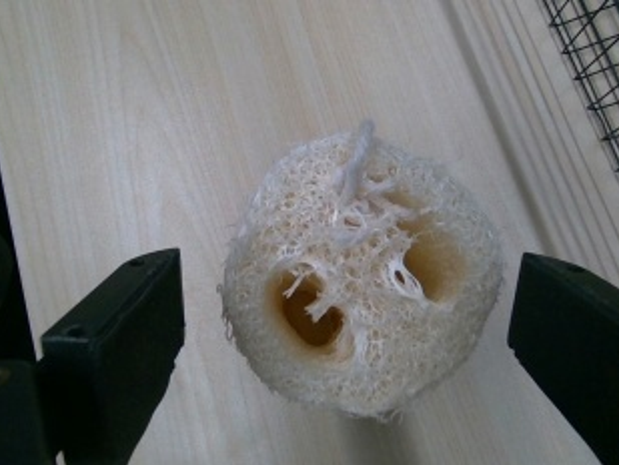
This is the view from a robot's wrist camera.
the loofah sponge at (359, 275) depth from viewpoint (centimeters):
9.5
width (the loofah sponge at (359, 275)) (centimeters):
5.7
